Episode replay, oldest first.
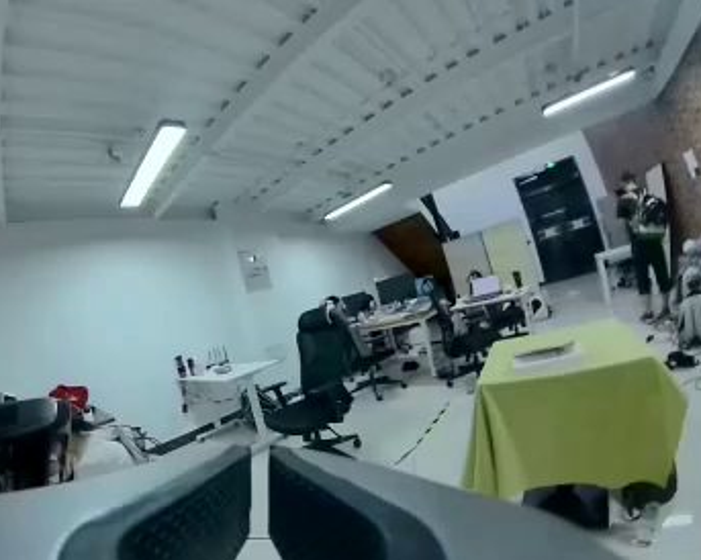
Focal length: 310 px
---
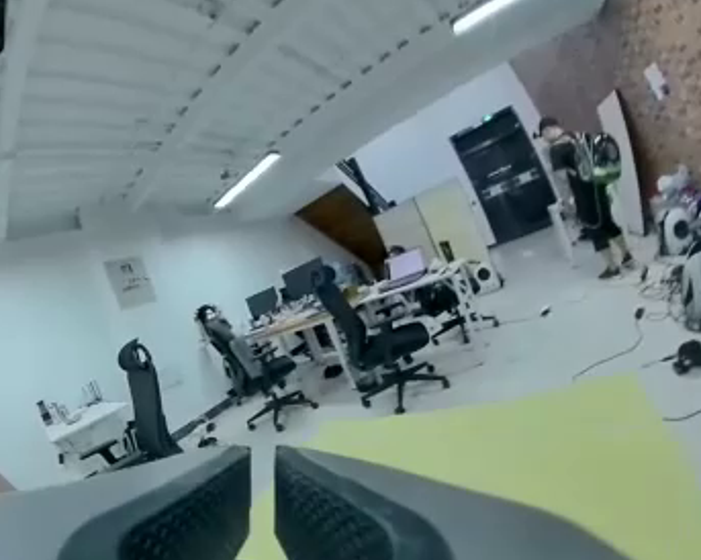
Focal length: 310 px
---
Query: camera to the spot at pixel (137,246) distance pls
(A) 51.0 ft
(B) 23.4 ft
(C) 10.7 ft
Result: (C) 10.7 ft
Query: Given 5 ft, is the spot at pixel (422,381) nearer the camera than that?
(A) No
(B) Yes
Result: (A) No
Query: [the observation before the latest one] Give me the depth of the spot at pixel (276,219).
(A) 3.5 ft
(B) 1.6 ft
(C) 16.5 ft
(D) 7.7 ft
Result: (C) 16.5 ft
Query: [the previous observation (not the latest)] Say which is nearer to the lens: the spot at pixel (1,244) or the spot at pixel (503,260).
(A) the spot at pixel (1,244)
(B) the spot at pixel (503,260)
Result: (A) the spot at pixel (1,244)
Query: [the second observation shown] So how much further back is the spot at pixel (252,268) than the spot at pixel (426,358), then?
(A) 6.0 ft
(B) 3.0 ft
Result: (A) 6.0 ft
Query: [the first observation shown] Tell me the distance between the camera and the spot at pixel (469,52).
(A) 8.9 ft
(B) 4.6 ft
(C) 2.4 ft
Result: (A) 8.9 ft
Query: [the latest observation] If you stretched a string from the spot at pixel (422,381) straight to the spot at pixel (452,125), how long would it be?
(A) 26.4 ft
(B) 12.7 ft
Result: (A) 26.4 ft
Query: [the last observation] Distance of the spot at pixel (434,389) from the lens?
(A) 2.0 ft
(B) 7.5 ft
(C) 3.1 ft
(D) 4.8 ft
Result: (B) 7.5 ft
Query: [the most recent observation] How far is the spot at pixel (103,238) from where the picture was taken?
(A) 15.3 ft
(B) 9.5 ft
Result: (B) 9.5 ft
